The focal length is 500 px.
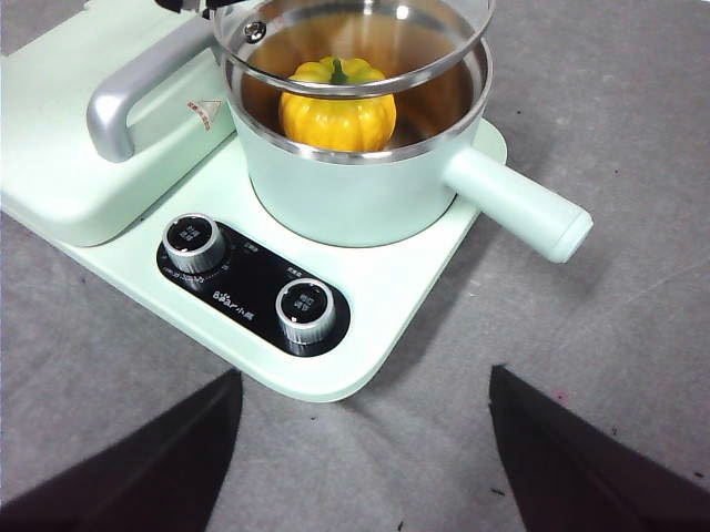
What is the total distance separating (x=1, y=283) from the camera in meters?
0.37

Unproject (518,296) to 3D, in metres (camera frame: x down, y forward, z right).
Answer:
(0.024, 0.373, 0.115)

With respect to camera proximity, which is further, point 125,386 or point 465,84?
point 125,386

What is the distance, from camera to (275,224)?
1.097 feet

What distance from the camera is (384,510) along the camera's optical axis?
0.965 ft

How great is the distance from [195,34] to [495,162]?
0.684 ft

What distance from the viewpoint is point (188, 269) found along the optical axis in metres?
0.31

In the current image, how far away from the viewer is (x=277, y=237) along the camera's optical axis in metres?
0.33

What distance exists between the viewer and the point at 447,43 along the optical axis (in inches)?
12.36

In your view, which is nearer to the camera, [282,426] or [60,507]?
[60,507]

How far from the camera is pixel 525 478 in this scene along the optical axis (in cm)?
9.9

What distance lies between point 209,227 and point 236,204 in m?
0.04

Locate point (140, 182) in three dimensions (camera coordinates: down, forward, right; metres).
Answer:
(-0.052, 0.319, -0.142)

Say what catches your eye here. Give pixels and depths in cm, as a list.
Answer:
- yellow-orange pumpkin (336, 112): 32.4 cm
- steamer (355, 187): 27.4 cm

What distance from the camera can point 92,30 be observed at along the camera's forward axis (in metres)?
0.39

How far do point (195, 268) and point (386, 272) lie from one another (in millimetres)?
117

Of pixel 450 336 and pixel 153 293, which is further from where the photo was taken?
pixel 450 336

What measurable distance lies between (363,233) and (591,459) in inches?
9.50
